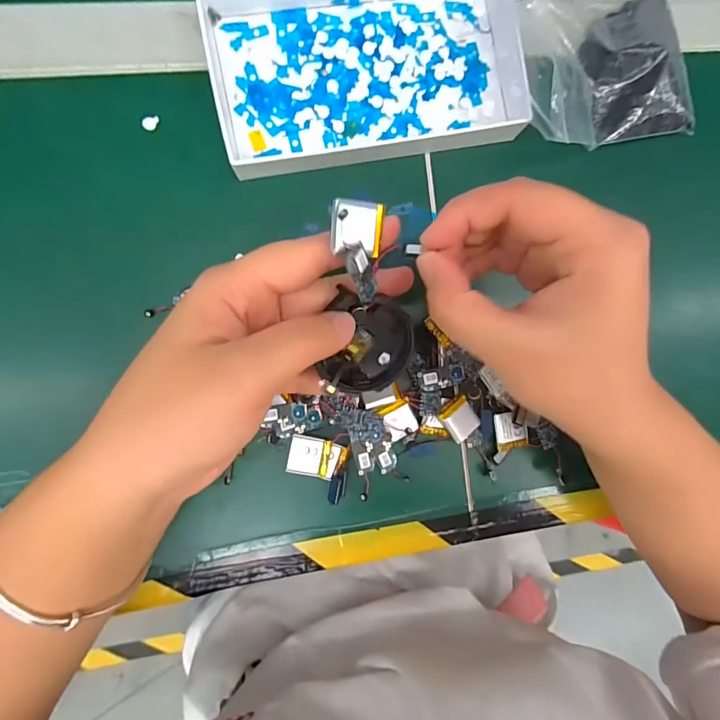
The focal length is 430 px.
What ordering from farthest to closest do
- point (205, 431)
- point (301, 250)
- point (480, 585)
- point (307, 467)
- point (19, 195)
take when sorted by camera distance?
point (19, 195), point (480, 585), point (307, 467), point (301, 250), point (205, 431)

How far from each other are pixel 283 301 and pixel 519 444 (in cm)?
17.0

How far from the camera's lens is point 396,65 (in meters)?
0.251

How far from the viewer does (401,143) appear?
258 mm

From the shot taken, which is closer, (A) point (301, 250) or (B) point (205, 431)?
(B) point (205, 431)

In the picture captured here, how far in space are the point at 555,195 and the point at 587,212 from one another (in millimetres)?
13

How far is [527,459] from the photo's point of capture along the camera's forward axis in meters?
0.265

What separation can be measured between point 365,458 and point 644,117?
0.886 ft

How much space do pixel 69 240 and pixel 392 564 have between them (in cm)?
66.6

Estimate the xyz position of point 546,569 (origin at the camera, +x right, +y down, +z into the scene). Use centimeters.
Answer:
(18.7, 20.8, 43.3)

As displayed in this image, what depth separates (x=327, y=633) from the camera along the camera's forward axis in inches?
11.62

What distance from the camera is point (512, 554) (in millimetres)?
417

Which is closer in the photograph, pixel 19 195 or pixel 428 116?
pixel 428 116

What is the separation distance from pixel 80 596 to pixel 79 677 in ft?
3.379

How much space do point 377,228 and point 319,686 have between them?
241mm

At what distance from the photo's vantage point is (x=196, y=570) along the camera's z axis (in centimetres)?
25.3

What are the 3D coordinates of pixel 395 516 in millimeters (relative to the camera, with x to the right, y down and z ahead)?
(22, 94, 264)

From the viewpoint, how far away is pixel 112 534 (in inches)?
6.48

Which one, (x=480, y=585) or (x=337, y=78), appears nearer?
(x=337, y=78)

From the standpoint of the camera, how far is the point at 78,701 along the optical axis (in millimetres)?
928

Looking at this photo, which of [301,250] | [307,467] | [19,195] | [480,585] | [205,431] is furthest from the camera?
[19,195]

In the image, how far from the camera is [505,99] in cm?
25.8

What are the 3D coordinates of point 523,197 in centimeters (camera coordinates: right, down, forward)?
(5.9, -5.8, 14.9)
